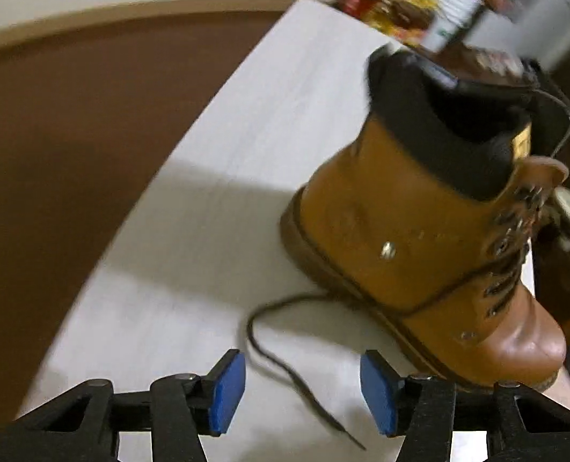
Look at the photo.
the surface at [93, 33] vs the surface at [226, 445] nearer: surface at [226, 445]
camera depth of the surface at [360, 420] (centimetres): 24.8
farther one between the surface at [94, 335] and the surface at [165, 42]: surface at [165, 42]
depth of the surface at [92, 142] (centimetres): 109.7
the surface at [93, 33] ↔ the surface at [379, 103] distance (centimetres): 158.6
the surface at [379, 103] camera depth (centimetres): 22.7
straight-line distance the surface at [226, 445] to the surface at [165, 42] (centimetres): 159.4
